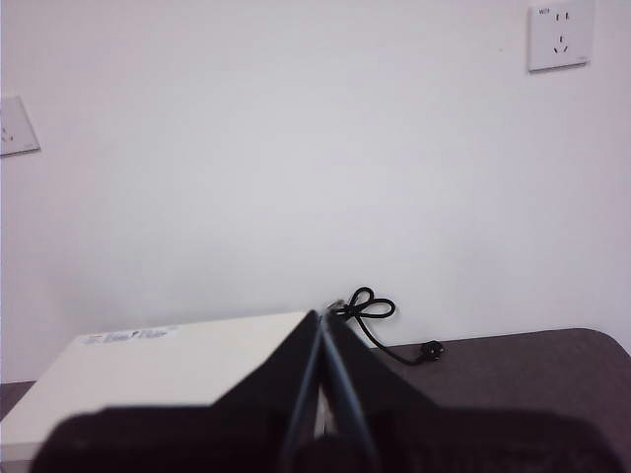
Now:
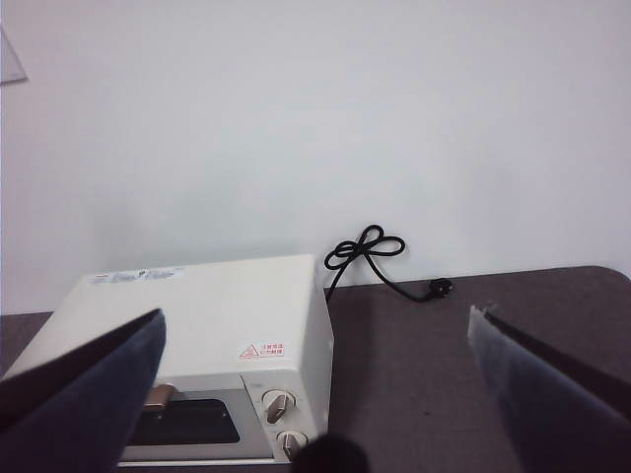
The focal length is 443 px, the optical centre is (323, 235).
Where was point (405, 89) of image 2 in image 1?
[391, 160]
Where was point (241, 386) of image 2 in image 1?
hidden
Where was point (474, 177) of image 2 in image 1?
[459, 241]
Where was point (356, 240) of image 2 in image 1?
[348, 302]
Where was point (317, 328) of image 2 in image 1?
hidden
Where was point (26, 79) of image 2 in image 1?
[38, 149]
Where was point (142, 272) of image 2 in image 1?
[135, 332]
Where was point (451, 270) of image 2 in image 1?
[442, 334]
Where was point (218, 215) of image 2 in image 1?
[213, 278]
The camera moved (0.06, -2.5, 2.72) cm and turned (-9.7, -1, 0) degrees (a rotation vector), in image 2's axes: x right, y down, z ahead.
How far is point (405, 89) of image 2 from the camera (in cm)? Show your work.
Match in image 1: (391, 160)
Lens distortion: small
With the camera's turn undone = (391, 160) rotated by (9.7, 1, 0) degrees = (402, 79)
Parallax in y = 79 - 89 = -10 px
Pixels from centre = 79 - 235 = -156 px
Depth = (focal length * move down - pixels from centre * move ahead) / parallax = (443 * (-2.5) - (-156) * 2.72) / (-10) = (-1107.5 - (-424.32)) / (-10) = -683.18 / (-10) = 68.3 cm
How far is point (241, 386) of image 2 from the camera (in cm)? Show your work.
Match in image 1: hidden, so can't triangulate
Depth by eye ≈ 48.6 cm
